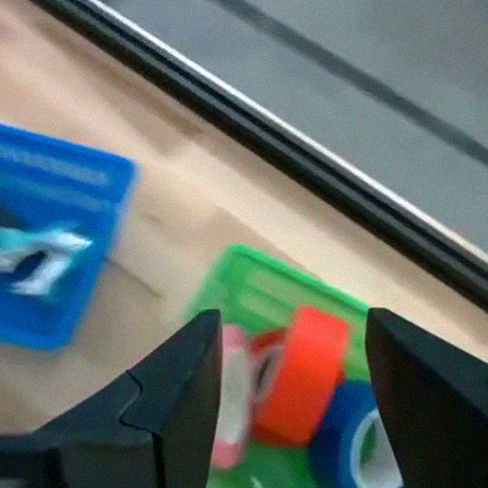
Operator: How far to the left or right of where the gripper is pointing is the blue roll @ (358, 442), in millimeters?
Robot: It comes to 36 mm right.
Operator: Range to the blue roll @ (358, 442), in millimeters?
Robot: Approximately 223 mm.
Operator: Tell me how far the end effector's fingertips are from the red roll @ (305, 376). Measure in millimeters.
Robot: 103 mm.
